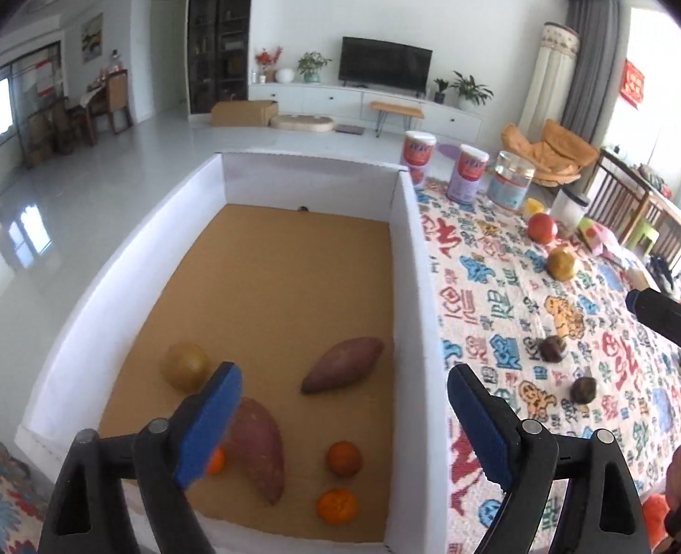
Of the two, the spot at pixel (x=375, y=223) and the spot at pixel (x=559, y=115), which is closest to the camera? spot at pixel (x=375, y=223)
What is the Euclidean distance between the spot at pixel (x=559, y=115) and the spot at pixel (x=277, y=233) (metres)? 3.06
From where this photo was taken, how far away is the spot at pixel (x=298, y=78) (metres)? 2.45
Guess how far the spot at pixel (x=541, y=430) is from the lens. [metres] 0.06
